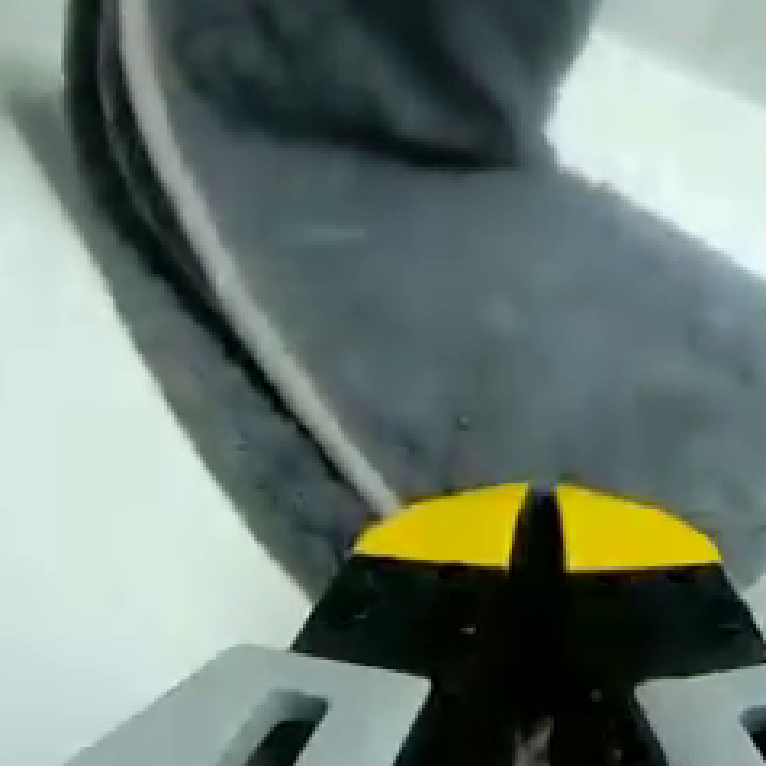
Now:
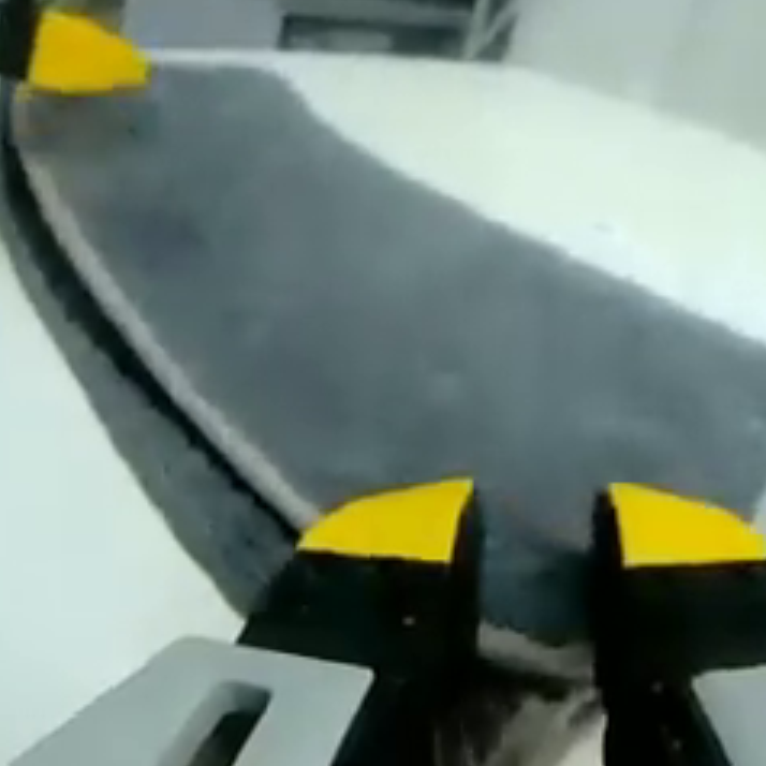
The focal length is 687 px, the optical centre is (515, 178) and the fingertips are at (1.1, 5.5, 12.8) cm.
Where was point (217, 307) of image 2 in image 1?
[267, 198]
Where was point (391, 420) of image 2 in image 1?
[446, 353]
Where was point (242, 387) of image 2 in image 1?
[289, 286]
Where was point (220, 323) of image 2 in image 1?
[268, 214]
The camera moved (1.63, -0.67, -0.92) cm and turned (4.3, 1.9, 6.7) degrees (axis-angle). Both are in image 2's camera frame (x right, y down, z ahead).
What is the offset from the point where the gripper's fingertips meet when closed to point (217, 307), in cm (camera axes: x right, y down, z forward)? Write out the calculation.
Same point in image 1: (267, 198)
Lens distortion: too large to triangulate
Estimated depth ≈ 16.8 cm
Right of the camera ≈ -7.9 cm
Down from the camera ≈ 3.4 cm
Offset = (right, down, depth) − fingertips = (-7.9, 3.4, 16.8) − (1.1, 5.5, 12.8) = (-9.0, -2.1, 4.0) cm
Would the fingertips close on that exact spot? no
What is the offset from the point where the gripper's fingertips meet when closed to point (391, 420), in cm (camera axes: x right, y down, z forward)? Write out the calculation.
Same point in image 1: (446, 353)
Lens distortion: too large to triangulate
Estimated depth ≈ 13.6 cm
Right of the camera ≈ -2.6 cm
Down from the camera ≈ 5.1 cm
Offset = (right, down, depth) − fingertips = (-2.6, 5.1, 13.6) − (1.1, 5.5, 12.8) = (-3.7, -0.4, 0.8) cm
Would the fingertips close on that exact spot? maybe
